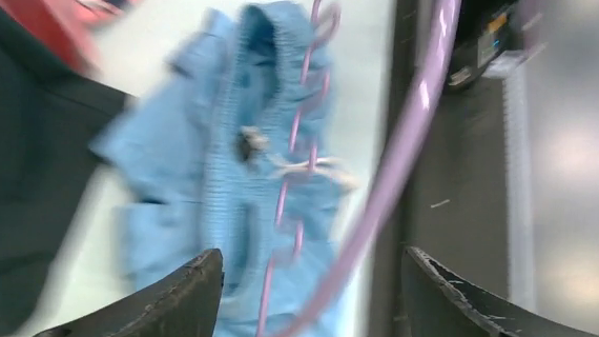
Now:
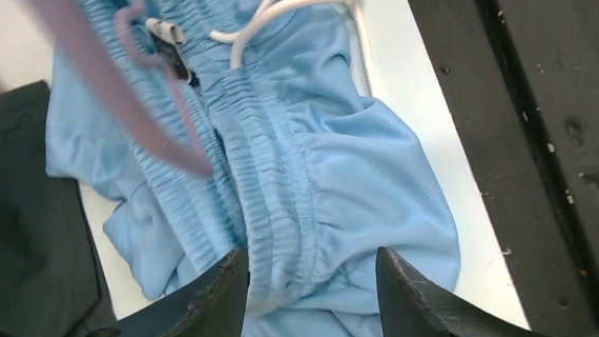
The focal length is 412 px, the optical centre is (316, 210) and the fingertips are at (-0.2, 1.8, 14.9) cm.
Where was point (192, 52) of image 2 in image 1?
[258, 157]
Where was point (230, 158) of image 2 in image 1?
[253, 222]
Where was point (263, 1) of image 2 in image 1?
[311, 160]
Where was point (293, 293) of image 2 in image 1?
[237, 316]
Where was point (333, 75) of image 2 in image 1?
[321, 217]
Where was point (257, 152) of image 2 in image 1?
[264, 229]
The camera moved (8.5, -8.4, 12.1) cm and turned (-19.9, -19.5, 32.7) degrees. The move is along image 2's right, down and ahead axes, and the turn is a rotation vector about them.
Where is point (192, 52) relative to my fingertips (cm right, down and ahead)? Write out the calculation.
In image 1: (258, 157)
Lens distortion: small
Corrected for the turn = (258, 157) rotated by (19.9, 19.5, -32.7) degrees = (329, 10)
Parallax in x = 329 − 192 = 137 px
Pixels from centre = 329 − 316 = 13 px
Depth = (focal length × move right − pixels from centre × move ahead) / parallax = (412 × 8.5 − 13 × 12.1) / 137 = (3502 − 157.3) / 137 = 3344.7 / 137 = 24.4 cm
Right of the camera = (x − centre x) × depth / focal length = (192 − 316) × 24.4 / 412 = -7.3 cm
Down from the camera = (y − centre y) × depth / focal length = (52 − 210) × 24.4 / 412 = -9.4 cm
From the fingertips = (right, down, depth) − fingertips = (-7.3, -9.4, 24.4) − (-0.2, 1.8, 14.9) = (-7.1, -11.2, 9.5) cm
If I closed now, would that point be between the fingertips? no
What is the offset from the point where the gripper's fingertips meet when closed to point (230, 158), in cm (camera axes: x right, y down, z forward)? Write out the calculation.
In image 1: (253, 222)
Lens distortion: small
Corrected for the turn = (253, 222) rotated by (19.9, 19.5, -32.7) degrees = (364, 74)
Parallax in x = 364 − 230 = 134 px
Pixels from centre = 364 − 316 = 48 px
Depth = (focal length × move right − pixels from centre × move ahead) / parallax = (412 × 8.5 − 48 × 12.1) / 134 = (3502 − 580.8) / 134 = 2921.2 / 134 = 21.8 cm
Right of the camera = (x − centre x) × depth / focal length = (230 − 316) × 21.8 / 412 = -4.6 cm
Down from the camera = (y − centre y) × depth / focal length = (158 − 210) × 21.8 / 412 = -2.8 cm
From the fingertips = (right, down, depth) − fingertips = (-4.6, -2.8, 21.8) − (-0.2, 1.8, 14.9) = (-4.4, -4.6, 6.9) cm
If I closed now, would that point be between the fingertips? no
